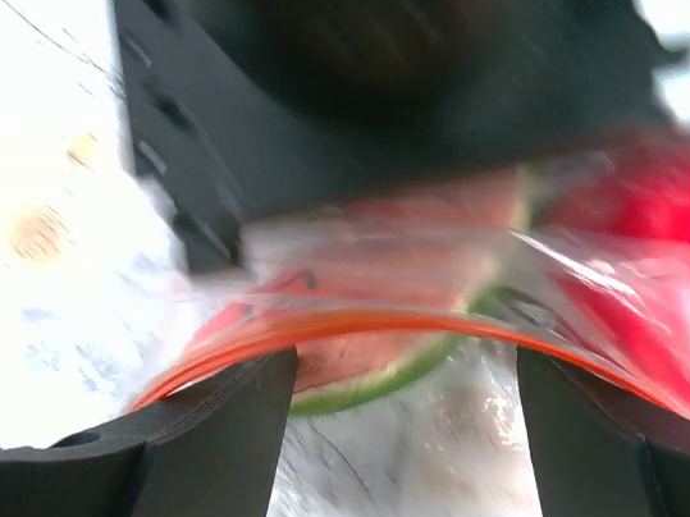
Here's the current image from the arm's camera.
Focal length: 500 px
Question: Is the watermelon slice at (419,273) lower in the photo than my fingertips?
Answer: no

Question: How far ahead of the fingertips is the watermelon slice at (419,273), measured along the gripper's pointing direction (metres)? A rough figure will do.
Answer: 0.03

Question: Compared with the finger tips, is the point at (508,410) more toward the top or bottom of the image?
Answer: bottom

